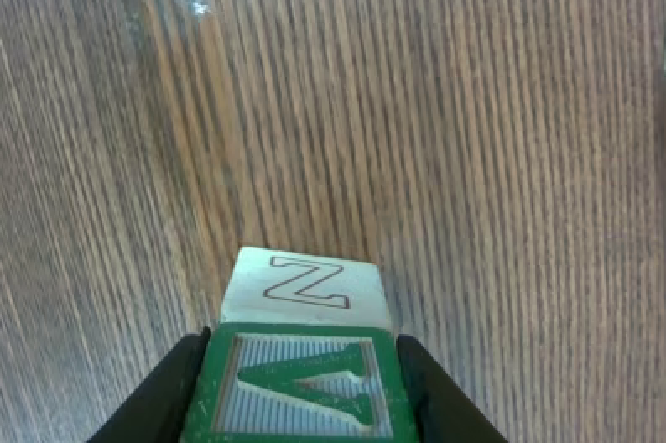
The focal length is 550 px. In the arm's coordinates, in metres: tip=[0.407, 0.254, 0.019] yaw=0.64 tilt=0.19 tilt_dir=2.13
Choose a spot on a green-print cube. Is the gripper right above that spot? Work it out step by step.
Green-print cube: pixel (299, 396)
Going straight down, the gripper lands at: (298, 282)
Error right in the picture ~ 0.000 m
Error up in the picture ~ 0.009 m, after correcting for the viewing angle (in raw pixels, the point is below the landing spot)
Picture right, in the arm's axes = (cos(yaw), sin(yaw)) = (cos(0.64), sin(0.64)) = (0.802, 0.597)
Picture up, in the arm's axes = (-sin(yaw), cos(yaw)) = (-0.597, 0.802)
Move = error right * picture right + error up * picture up = 0.000 * (0.802, 0.597) + 0.009 * (-0.597, 0.802) = (-0.005, 0.007) m
New position = tip + move = (0.407, 0.254) + (-0.005, 0.007) = (0.402, 0.261) m
Distance to move = sqrt((-0.005)**2 + 0.007**2) = 0.009 m
Lined up (within 0.02 m)? 0.009 < 0.02, so yes
